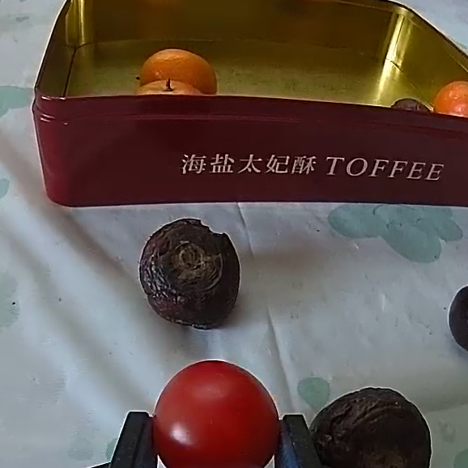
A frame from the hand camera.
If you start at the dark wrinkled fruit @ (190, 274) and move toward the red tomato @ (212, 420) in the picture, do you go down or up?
Down
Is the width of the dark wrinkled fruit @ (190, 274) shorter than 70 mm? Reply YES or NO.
YES
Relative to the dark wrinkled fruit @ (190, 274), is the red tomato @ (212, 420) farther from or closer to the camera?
Closer
